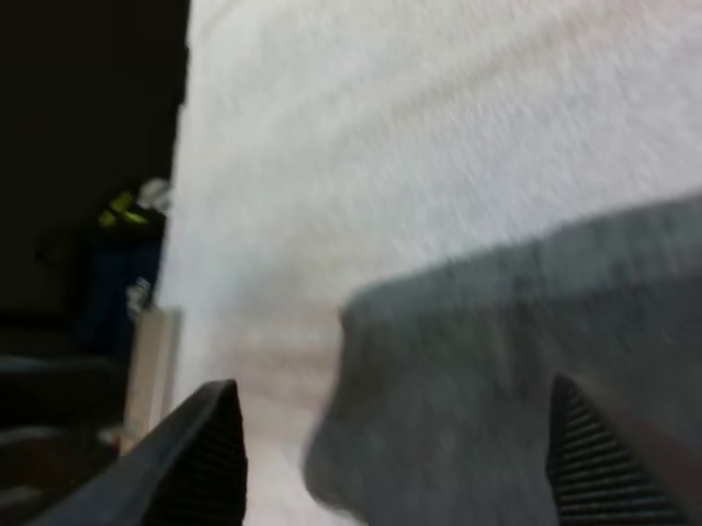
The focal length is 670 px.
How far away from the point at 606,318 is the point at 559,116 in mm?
97

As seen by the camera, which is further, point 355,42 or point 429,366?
point 355,42

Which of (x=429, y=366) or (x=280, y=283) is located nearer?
(x=429, y=366)

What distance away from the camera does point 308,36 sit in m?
0.514

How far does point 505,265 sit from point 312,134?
0.722 feet

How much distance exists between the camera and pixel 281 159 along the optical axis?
516mm

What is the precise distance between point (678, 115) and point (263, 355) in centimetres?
31.7

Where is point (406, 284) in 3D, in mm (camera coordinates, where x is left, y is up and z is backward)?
(-26, -6, -369)

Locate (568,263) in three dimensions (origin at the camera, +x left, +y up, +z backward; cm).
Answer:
(-9.0, 0.4, -28.7)

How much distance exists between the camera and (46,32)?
0.893 metres

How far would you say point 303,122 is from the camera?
19.58 inches

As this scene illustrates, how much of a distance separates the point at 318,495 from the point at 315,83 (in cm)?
28.8

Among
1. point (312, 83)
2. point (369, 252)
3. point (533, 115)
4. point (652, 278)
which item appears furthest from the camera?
point (312, 83)

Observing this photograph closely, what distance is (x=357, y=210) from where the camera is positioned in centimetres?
42.1

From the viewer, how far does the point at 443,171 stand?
0.362 m

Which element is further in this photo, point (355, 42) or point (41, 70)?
point (41, 70)

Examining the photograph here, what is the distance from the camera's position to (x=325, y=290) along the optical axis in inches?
17.03

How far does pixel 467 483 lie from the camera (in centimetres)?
30.9

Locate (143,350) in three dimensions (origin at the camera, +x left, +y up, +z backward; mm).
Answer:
(215, -77, -670)

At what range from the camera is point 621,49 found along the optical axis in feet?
0.933

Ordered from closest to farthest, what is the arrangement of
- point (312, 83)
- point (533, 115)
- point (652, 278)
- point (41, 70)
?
point (652, 278)
point (533, 115)
point (312, 83)
point (41, 70)

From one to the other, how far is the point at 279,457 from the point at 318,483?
49 millimetres

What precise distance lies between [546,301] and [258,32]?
0.411 meters
